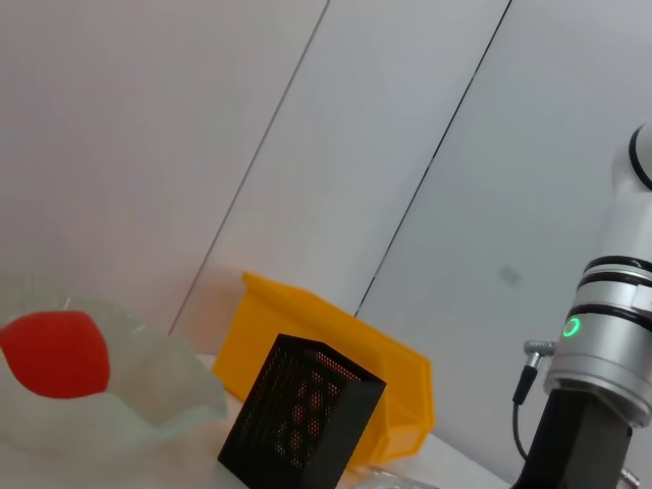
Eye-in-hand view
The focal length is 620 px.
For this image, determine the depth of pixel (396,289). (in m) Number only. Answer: 1.011
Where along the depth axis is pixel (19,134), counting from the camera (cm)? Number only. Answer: 46.6
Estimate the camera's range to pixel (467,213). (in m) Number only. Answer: 0.976
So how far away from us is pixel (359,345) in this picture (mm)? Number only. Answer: 580
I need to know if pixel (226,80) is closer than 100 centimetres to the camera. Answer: yes
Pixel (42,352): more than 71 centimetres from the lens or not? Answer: no
